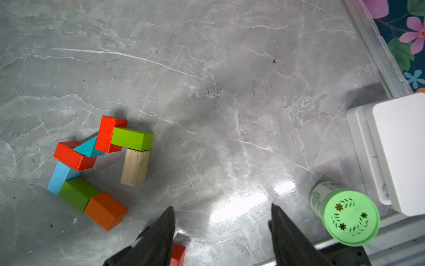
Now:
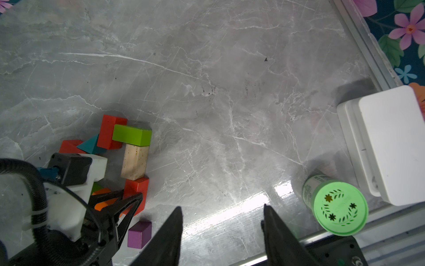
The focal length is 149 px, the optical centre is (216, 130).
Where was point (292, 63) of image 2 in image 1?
[301, 66]
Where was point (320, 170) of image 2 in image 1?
[328, 176]
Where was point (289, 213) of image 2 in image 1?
[295, 220]
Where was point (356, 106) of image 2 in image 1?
[369, 112]
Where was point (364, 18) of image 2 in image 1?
[374, 20]
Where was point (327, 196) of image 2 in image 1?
[338, 205]
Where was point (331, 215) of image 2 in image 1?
[342, 225]
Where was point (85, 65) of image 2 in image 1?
[82, 62]
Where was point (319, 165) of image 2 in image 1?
[327, 171]
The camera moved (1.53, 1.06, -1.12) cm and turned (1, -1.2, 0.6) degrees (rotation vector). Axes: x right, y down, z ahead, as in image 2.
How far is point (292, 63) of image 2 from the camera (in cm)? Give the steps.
Same point in image 1: (301, 66)
Lens distortion: small, but non-square pixels can throw off triangulation
Depth by eye ≈ 26.9 cm
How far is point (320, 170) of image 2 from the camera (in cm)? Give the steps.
Same point in image 1: (328, 176)
Lens distortion: small
Without the rotation = (328, 176) rotated by (-1, 1.2, -0.6) degrees = (334, 178)
Shift in x = 334 − 320 = 14 px
Pixels from centre = 334 − 216 = 118 px
Depth = (focal length × move right − pixels from centre × move ahead) ÷ shift = (149 × 1.53 − 118 × (-1.12)) ÷ 14 = (227.97 − (-132.16)) ÷ 14 = 360.13 ÷ 14 = 25.7 cm
